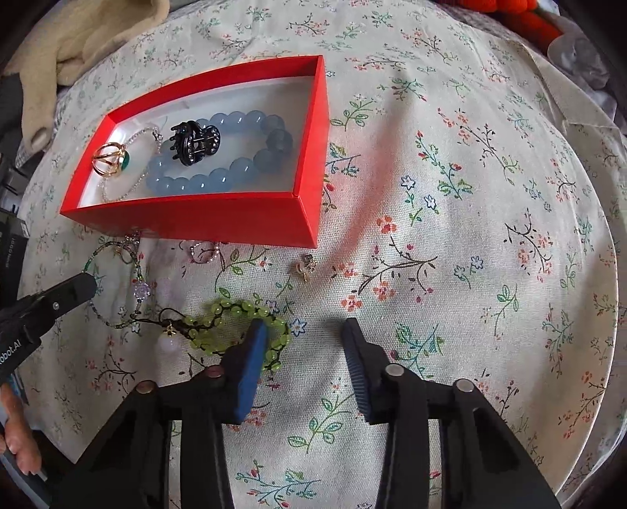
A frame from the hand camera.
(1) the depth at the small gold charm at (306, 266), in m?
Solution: 0.128 metres
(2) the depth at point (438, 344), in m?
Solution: 0.111 metres
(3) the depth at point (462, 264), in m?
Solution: 0.119 metres
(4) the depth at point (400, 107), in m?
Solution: 0.144 metres
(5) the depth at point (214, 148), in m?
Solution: 0.104 metres
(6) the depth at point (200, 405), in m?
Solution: 0.061 metres
